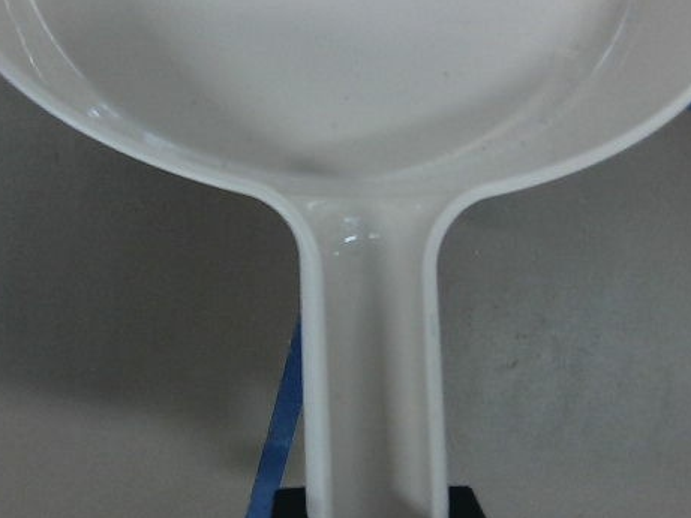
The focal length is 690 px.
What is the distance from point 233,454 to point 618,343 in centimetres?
15.7

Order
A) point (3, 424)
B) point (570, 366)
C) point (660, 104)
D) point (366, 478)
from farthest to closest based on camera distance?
point (570, 366) > point (3, 424) > point (660, 104) > point (366, 478)

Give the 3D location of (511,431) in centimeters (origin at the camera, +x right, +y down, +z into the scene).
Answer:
(6.6, 6.8, 27.4)

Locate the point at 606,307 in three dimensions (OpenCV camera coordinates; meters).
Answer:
(0.102, 0.019, 0.277)

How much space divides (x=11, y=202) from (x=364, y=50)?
136 mm

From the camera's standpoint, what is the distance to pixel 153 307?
0.828ft

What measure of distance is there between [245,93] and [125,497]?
15.6cm

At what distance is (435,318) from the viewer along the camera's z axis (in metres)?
0.149

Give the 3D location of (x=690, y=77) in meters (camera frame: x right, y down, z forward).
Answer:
(0.084, -0.044, 0.174)

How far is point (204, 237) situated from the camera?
0.254 metres

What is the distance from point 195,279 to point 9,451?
0.305ft

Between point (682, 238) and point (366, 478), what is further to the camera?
point (682, 238)

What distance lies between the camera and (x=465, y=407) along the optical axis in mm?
271

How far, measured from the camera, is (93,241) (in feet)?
0.814

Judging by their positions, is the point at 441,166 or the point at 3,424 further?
the point at 3,424

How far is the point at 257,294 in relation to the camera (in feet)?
0.845

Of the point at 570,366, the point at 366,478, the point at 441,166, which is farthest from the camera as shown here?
the point at 570,366

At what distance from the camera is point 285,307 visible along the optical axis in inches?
10.20

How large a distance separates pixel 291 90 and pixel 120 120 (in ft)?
0.163

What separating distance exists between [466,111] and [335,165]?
0.138ft

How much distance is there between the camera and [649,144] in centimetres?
27.6

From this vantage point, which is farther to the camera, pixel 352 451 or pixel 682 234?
pixel 682 234

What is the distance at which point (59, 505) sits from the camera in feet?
0.824
